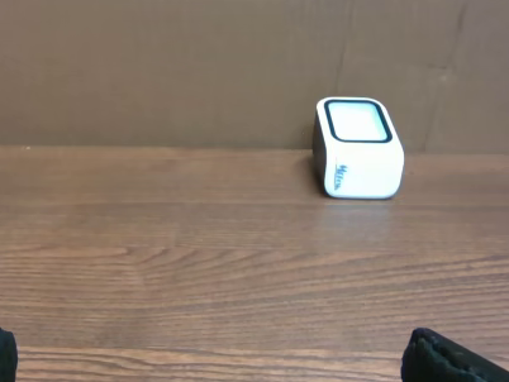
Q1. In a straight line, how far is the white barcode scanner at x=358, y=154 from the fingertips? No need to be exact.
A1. 17 inches

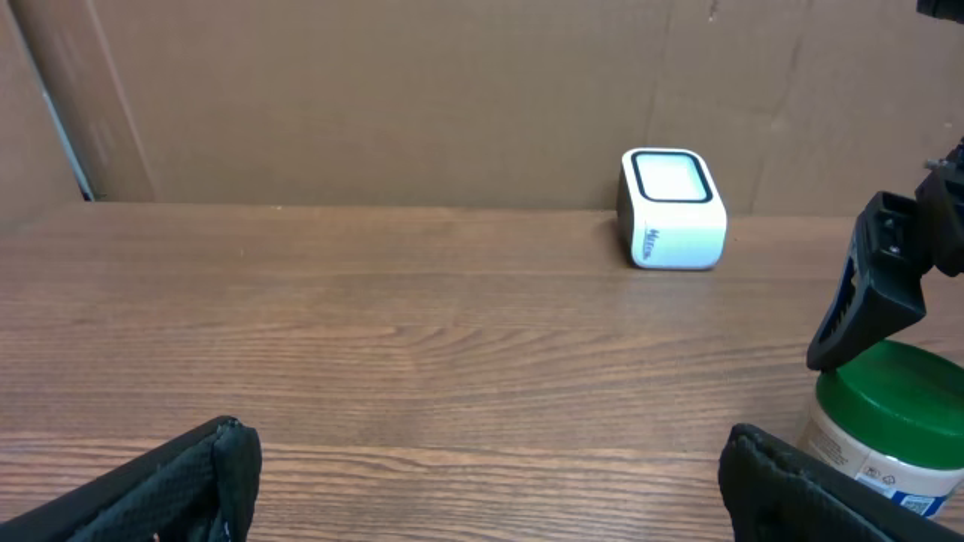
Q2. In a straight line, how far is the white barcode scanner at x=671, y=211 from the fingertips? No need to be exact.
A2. 17 inches

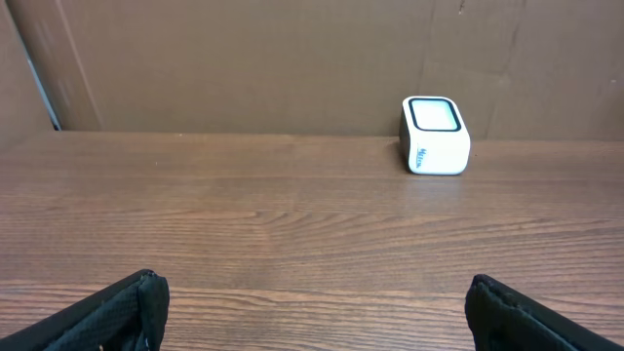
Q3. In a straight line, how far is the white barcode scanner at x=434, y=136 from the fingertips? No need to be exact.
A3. 17 inches

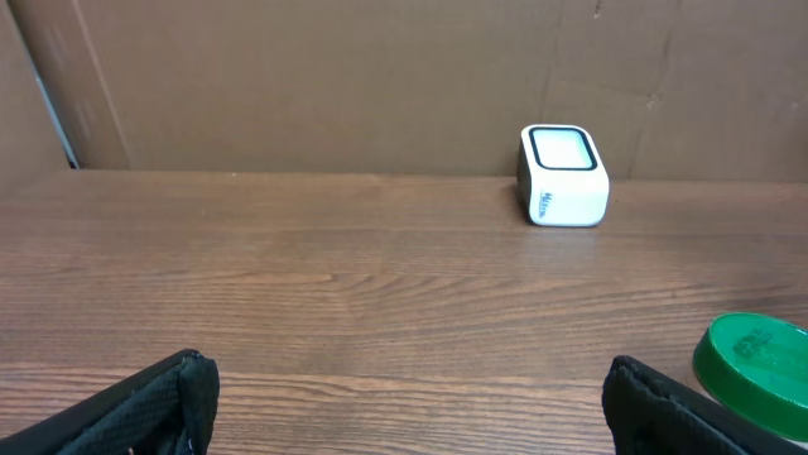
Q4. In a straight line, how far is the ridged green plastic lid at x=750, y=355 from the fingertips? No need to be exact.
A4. 9 inches

